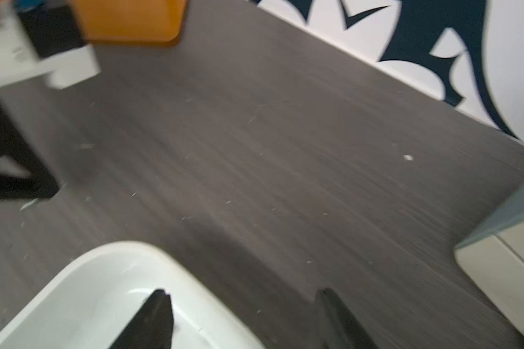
The lateral correction needed for the orange stand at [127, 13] is to the left.
The fingertips would draw level with the orange stand after a forward move of 39.3 centimeters.
In the gripper frame, the vertical correction needed to align with the orange stand is 5.8 centimeters up.
